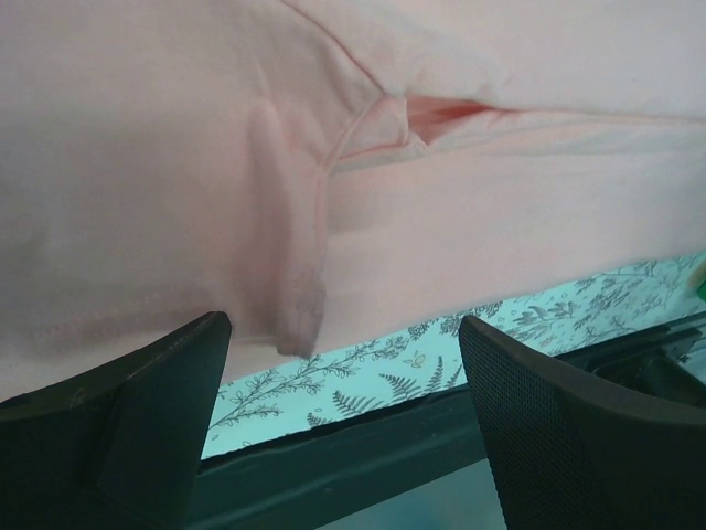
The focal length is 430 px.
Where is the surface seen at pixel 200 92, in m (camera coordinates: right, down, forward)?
(-0.042, -0.051, 0.125)

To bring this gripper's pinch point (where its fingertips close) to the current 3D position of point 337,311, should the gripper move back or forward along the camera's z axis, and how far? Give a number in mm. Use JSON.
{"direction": "forward", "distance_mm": 56}

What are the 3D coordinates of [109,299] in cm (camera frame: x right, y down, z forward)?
(-8.2, 1.1, 15.1)

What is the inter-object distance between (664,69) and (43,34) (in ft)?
0.833

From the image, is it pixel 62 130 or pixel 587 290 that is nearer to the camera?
pixel 62 130

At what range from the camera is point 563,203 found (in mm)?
235

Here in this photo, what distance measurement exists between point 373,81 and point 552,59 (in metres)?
0.095

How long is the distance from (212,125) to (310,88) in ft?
0.109

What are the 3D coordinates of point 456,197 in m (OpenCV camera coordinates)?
(0.051, -0.033, 0.196)

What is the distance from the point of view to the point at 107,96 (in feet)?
0.380

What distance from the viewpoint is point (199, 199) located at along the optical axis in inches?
5.67

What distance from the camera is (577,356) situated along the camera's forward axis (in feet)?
1.230

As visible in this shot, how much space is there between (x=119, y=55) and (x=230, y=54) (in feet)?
0.095

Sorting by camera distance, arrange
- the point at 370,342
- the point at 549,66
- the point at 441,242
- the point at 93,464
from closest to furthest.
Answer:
the point at 93,464 → the point at 549,66 → the point at 441,242 → the point at 370,342

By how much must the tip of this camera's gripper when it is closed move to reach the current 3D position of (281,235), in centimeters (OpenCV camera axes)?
(-2.2, -3.0, 1.0)

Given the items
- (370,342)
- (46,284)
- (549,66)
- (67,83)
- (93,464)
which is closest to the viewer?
(93,464)

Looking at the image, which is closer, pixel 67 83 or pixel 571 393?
pixel 571 393

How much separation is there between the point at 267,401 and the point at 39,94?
164mm

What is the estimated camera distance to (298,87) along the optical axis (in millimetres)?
137

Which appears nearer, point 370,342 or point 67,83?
point 67,83

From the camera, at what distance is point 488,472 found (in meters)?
0.447

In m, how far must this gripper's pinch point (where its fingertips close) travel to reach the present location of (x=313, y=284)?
0.024

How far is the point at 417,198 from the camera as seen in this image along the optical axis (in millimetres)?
186

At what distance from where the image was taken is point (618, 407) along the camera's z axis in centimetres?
7.0

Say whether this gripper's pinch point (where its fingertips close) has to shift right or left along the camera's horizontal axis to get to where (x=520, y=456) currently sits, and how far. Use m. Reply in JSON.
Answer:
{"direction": "right", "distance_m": 0.041}

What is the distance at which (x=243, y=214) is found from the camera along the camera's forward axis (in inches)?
6.08

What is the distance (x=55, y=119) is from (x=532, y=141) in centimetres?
18.3
